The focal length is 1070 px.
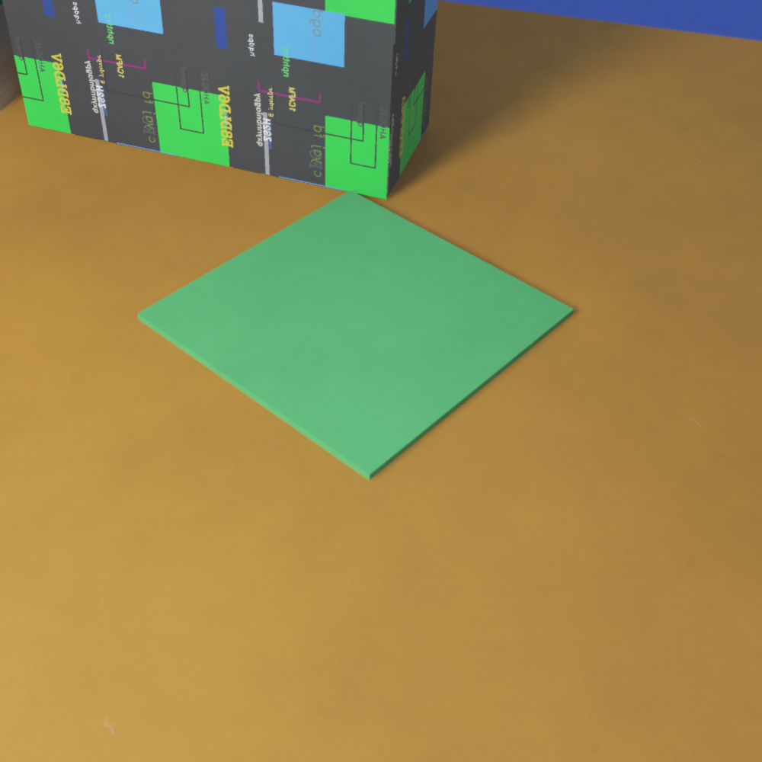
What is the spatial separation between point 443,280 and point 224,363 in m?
0.086

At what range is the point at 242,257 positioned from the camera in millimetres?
384

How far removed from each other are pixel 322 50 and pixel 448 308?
106 millimetres

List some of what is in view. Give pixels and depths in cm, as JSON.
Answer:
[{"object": "tile", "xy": [357, 328], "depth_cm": 35.8}]

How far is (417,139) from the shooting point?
1.467 feet

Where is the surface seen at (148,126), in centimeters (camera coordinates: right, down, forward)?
(-9.4, -10.3, 43.1)

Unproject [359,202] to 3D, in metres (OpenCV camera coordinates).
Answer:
(-0.008, -0.069, 0.413)

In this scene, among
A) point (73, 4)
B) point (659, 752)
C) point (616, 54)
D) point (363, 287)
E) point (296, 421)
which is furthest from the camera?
point (616, 54)

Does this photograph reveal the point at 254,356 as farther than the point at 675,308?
No

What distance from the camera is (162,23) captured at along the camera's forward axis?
1.304 ft

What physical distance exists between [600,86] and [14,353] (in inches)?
11.60

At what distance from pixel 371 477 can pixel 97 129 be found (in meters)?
0.217

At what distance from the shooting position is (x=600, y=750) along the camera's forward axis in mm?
253

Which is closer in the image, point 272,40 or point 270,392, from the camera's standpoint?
point 270,392

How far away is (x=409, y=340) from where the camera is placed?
35.4cm

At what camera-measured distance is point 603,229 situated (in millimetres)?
410

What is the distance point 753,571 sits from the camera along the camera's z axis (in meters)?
0.293

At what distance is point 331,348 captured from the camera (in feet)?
1.149
